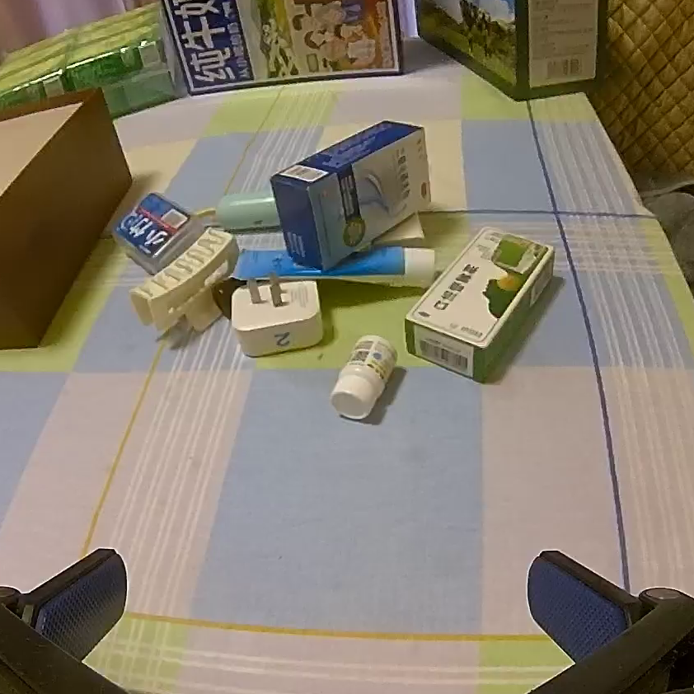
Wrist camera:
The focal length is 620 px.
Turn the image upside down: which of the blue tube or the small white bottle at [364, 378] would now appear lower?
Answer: the blue tube
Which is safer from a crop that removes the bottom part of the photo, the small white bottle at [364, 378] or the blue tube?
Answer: the blue tube
